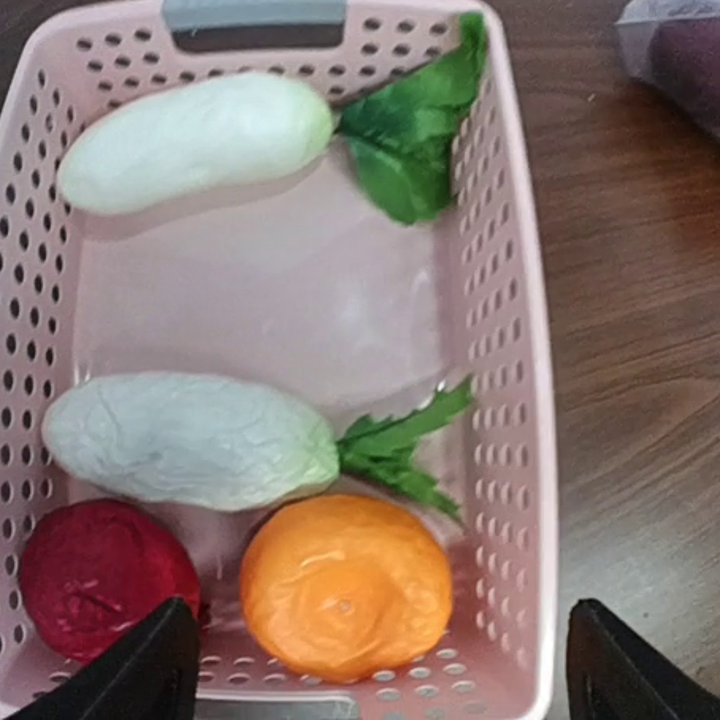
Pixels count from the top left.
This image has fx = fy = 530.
Query: Would denying that the wrinkled white radish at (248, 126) is to the left of the red fruit at (100, 562) be a mistake?
Result: no
Query: Would shifting the wrinkled white radish a little to the right in the picture bring it closer to the red fruit at (100, 562) there?
Result: no
Query: Suppose you tipped the photo onto its side so its top edge faced right. Which of the orange fruit at (343, 576) or the wrinkled white radish would sit nearer the right edge?
Result: the wrinkled white radish
Query: A graduated filter darkens the photo progressively toward its top edge. Which of the wrinkled white radish or the red fruit at (100, 562) gets darkened more?
Result: the wrinkled white radish
